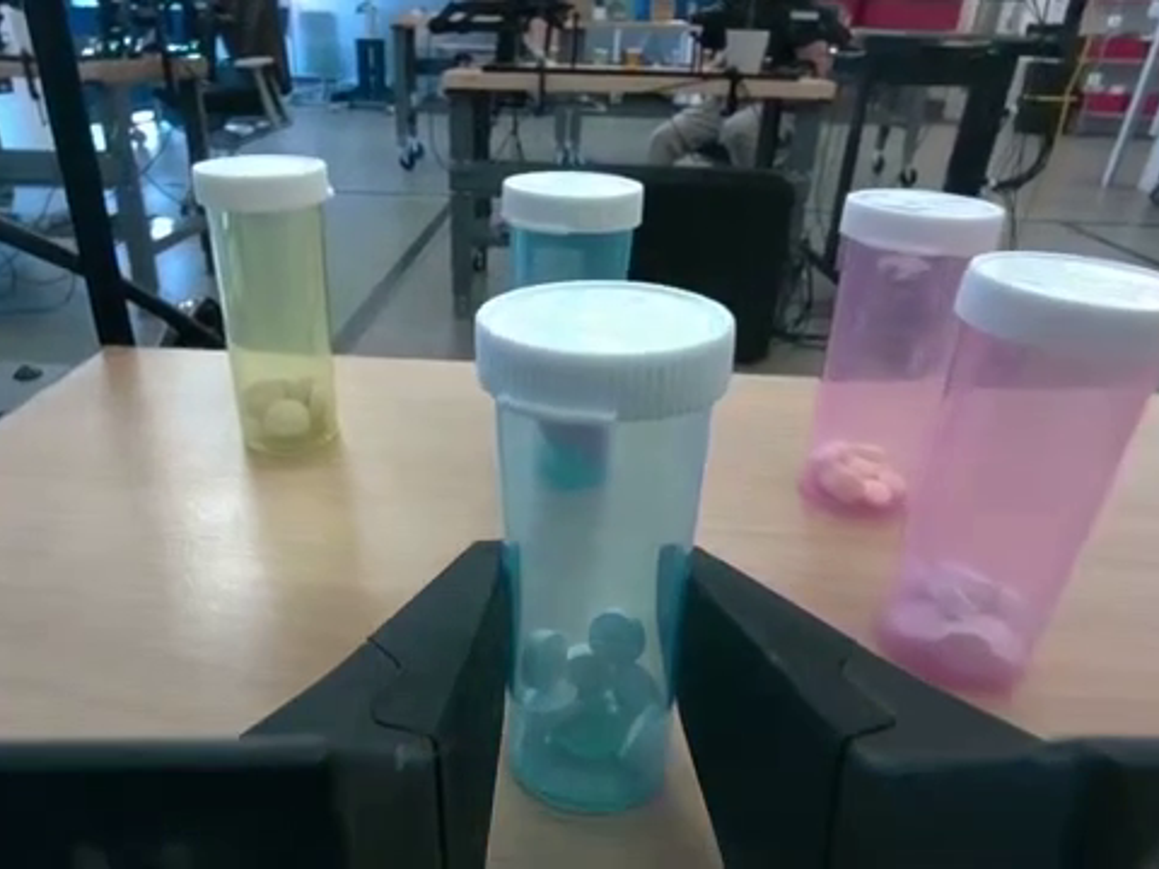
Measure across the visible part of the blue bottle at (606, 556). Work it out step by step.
True size: about 6.4 cm
Opposite edges: (606, 281), (606, 812)
Size in the image = 812 - 281 = 531 px
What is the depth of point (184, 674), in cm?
11.1
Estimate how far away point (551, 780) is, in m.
0.095
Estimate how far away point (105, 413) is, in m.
0.188
